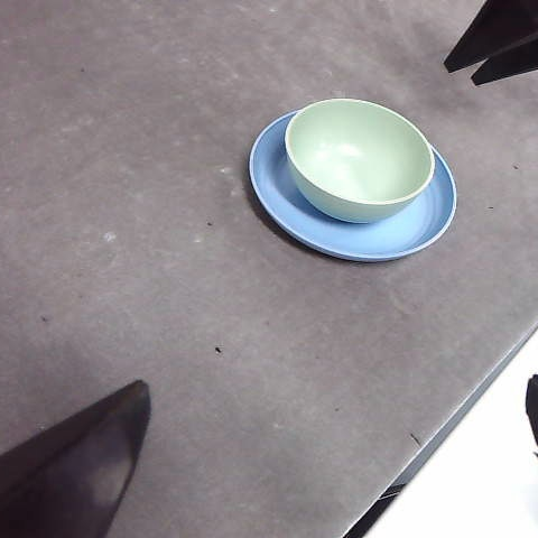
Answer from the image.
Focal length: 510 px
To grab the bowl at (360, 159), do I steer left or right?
It's right for the bowl at (360, 159).
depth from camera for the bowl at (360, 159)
Roughly 52.6 cm.
